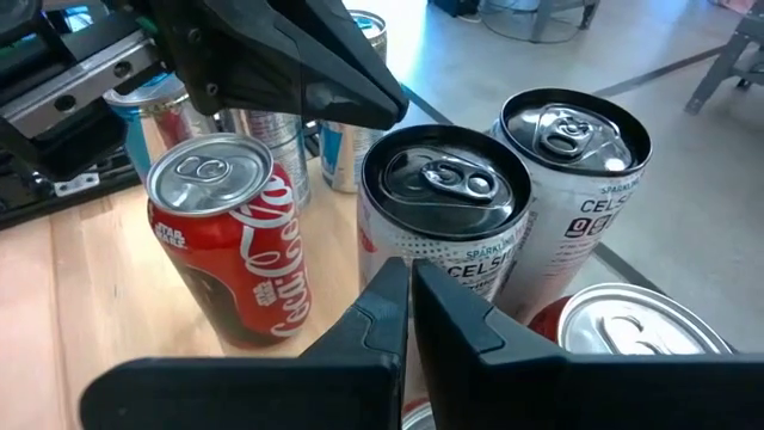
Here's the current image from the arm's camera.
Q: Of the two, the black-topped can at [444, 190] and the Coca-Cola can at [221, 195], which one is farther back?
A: Comparing the black-topped can at [444, 190] with the Coca-Cola can at [221, 195], the object at greater depth is the Coca-Cola can.
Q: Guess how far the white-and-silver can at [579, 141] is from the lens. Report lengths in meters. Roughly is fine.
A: The distance from the camera to the white-and-silver can at [579, 141] is 0.14 m.
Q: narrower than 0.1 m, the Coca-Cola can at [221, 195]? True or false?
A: true
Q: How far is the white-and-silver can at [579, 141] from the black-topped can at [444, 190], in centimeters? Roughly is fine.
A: The estimated distance from the black-topped can at [444, 190] to the white-and-silver can at [579, 141] is 6 cm.
